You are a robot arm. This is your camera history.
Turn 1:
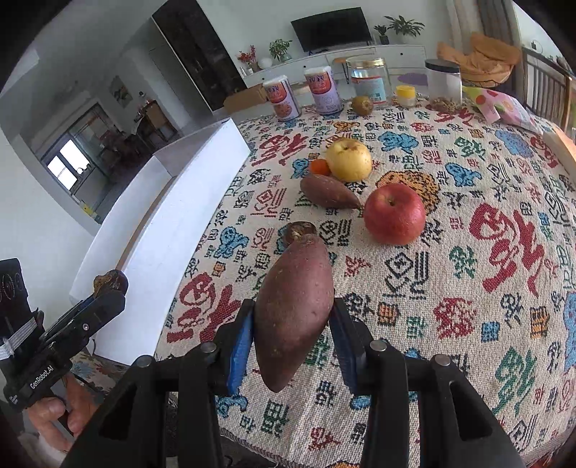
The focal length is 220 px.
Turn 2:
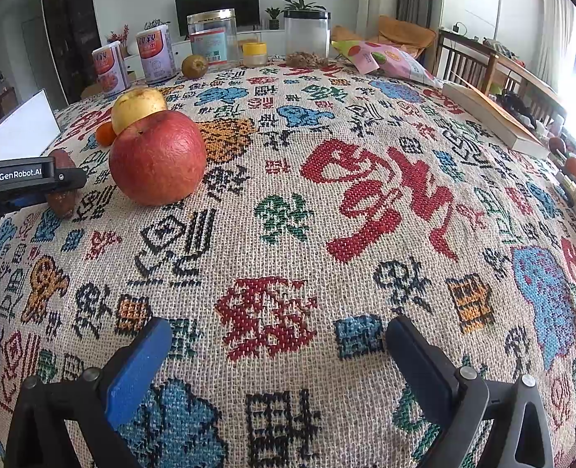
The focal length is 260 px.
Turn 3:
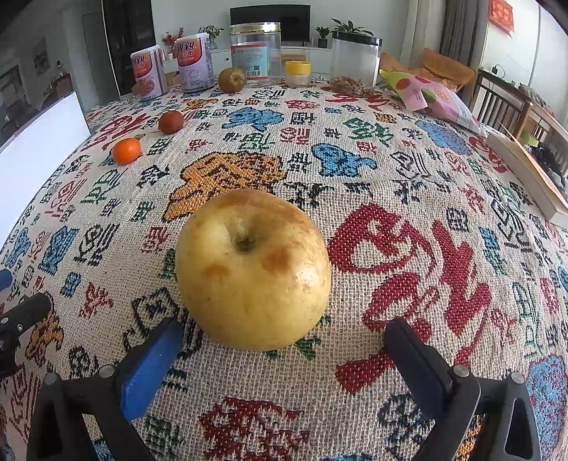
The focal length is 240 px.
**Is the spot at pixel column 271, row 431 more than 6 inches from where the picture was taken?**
no

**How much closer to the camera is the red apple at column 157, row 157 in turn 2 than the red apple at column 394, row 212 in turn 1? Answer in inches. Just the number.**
2.6

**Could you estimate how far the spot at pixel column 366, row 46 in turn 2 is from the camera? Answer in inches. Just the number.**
14.3

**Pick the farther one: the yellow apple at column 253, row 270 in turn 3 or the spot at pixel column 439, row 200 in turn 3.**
spot at pixel column 439, row 200 in turn 3

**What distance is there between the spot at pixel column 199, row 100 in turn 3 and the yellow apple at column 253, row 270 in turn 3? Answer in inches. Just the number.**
14.7

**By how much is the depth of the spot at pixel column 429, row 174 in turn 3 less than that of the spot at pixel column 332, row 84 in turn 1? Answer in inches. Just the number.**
7.8

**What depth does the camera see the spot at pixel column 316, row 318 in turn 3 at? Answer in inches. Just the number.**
3.2

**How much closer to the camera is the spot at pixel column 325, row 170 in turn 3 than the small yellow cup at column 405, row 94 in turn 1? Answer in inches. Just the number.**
6.4

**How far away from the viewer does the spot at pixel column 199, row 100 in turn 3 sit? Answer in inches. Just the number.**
13.2

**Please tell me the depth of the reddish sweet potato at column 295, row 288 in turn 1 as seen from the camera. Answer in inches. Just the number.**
4.0

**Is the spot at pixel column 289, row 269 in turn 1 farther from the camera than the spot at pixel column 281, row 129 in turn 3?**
no

